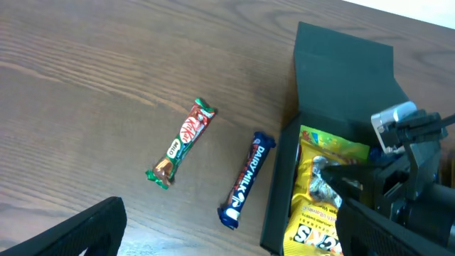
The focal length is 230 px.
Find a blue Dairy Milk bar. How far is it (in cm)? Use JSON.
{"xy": [244, 180], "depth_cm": 32.1}
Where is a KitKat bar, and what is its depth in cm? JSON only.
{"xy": [180, 142], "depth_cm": 33.2}
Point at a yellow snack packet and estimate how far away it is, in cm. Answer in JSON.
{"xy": [312, 235], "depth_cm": 25.4}
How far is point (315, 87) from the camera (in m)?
0.41
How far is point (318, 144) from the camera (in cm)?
34.7
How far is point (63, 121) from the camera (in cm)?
35.5
